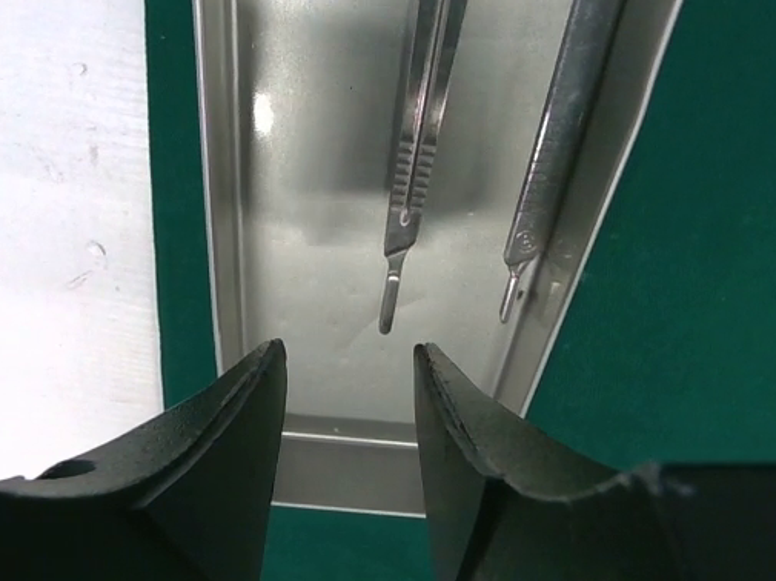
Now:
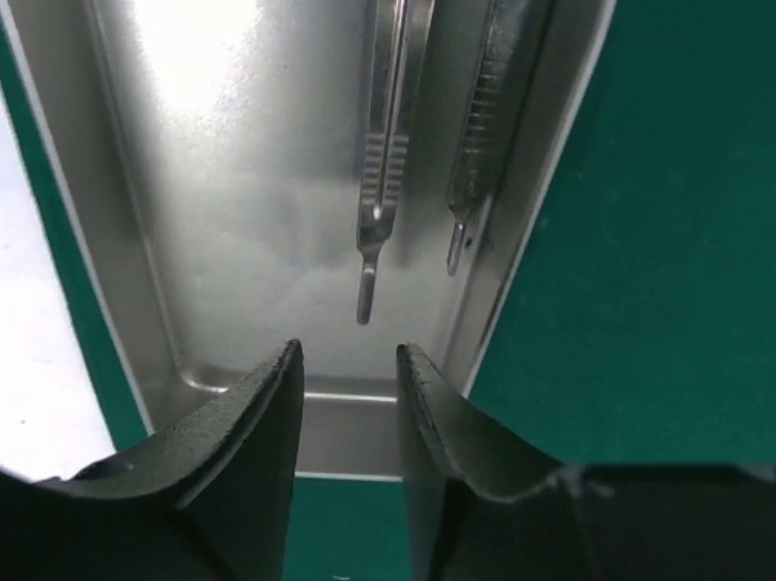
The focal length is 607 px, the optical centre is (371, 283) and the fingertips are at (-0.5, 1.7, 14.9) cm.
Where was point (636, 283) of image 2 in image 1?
[664, 335]
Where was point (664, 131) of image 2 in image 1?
[686, 199]
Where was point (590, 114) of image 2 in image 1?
[626, 184]
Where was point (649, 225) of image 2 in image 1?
[674, 281]
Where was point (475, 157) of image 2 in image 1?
[530, 217]
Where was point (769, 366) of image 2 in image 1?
out of view
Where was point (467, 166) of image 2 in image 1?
[523, 226]
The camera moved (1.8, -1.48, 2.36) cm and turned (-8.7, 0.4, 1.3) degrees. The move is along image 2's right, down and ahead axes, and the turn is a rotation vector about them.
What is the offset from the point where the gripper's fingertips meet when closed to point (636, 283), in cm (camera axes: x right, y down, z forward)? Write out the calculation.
Same point in image 1: (664, 335)
Lens distortion: small
Corrected for the turn = (664, 335) rotated by (8.7, -0.4, -1.3) degrees = (659, 236)
Shift in y = 236 - 283 = -47 px
Pixels from centre = 236 - 283 = -47 px
Depth = (focal length * move down - pixels from centre * move ahead) / shift = (607 * (-1.48) - (-47) * 2.36) / (-47) = (-898.36 - (-110.92)) / (-47) = -787.44 / (-47) = 16.8 cm
Right of the camera = (x - centre x) * depth / focal length = (636 - 371) * 16.8 / 607 = 7.3 cm
Down from the camera = (y - centre y) * depth / focal length = (283 - 283) * 16.8 / 607 = 0.0 cm
Offset = (right, down, depth) - fingertips = (7.3, 0.0, 16.8) - (-0.5, 1.7, 14.9) = (7.8, -1.7, 1.9) cm
Between the fingers? no
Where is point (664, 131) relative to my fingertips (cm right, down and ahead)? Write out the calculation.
Same point in image 1: (686, 199)
Lens distortion: small
Corrected for the turn = (686, 199) rotated by (8.7, -0.4, -1.3) degrees = (688, 95)
Shift in y = 95 - 131 = -36 px
Pixels from centre = 95 - 283 = -188 px
Depth = (focal length * move down - pixels from centre * move ahead) / shift = (607 * (-1.48) - (-188) * 2.36) / (-36) = (-898.36 - (-443.68)) / (-36) = -454.68 / (-36) = 12.6 cm
Right of the camera = (x - centre x) * depth / focal length = (664 - 371) * 12.6 / 607 = 6.1 cm
Down from the camera = (y - centre y) * depth / focal length = (131 - 283) * 12.6 / 607 = -3.2 cm
Offset = (right, down, depth) - fingertips = (6.1, -3.2, 12.6) - (-0.5, 1.7, 14.9) = (6.6, -4.9, -2.3) cm
Between the fingers? no
